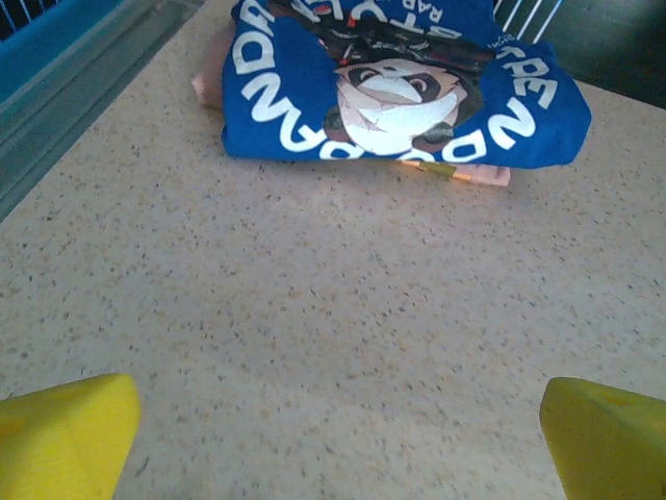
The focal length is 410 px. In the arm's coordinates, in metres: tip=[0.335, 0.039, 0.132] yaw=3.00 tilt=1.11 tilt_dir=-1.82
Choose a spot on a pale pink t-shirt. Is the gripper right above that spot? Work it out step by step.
Pale pink t-shirt: at (211, 80)
Spot straight below the gripper: (282, 468)
Gap right in the image ≈ -0.075 m
Gap up in the image ≈ 0.235 m
Image right, in the arm's axes = (cos(yaw), sin(yaw)) = (cos(3.00), sin(3.00)) = (-0.990, 0.141)
Image up, in the arm's axes = (-sin(yaw), cos(yaw)) = (-0.141, -0.990)
Move = gap right · image right + gap up · image up = -0.075 · (-0.990, 0.141) + 0.235 · (-0.141, -0.990) = (0.041, -0.243) m
New position = tip + move = (0.335, 0.039) + (0.041, -0.243) = (0.376, -0.204) m
Length of the move = √(0.041² + (-0.243)²) = 0.246 m
Lined up (within 0.02 m)? 0.246 ≥ 0.02, so no
